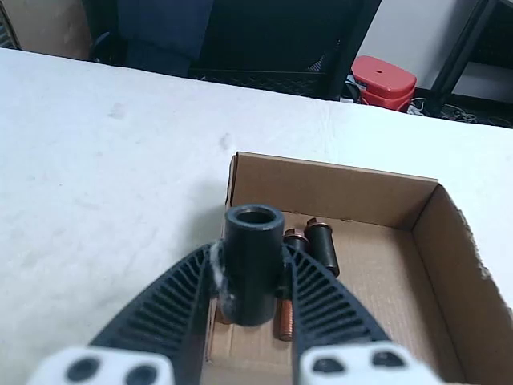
Estimate the black sleeve's real width, not how big it looks in the image. Answer: 1.0 inches
What depth does the camera see the black sleeve at? Answer: 4.5 inches
Give an estimate of the overall length of the black sleeve. Answer: 1.6 inches
Compute the norm of the vector from the black sleeve near (254, 257) to the cardboard box near (337, 193). Answer: 7.0 inches
Where along the depth axis is the cardboard box, counting from the camera? Answer: 11.0 inches
